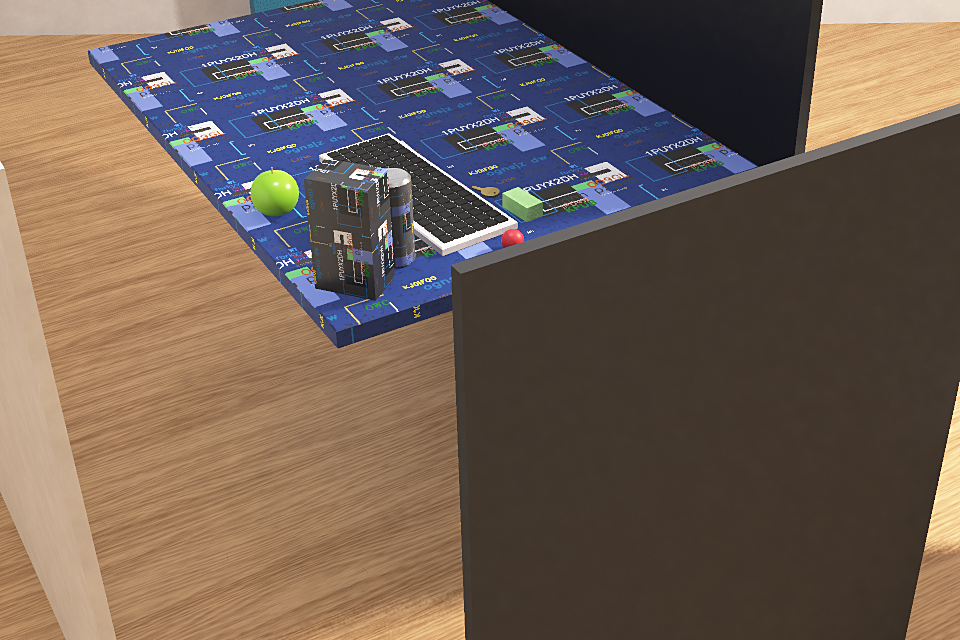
How far are the ball near (x=511, y=238) and the box near (x=350, y=228) from each other? Answer: Around 0.25 m
Give the depth of the keyboard near (x=434, y=196) relative to the camera. Answer: Around 2.07 m
I need the actual distance from the spot at pixel (x=487, y=190) to the block near (x=522, y=204), not the on-screen one. Answer: Around 0.10 m
How far does the camera sit from the ball near (x=511, y=238)? Answer: Around 1.95 m
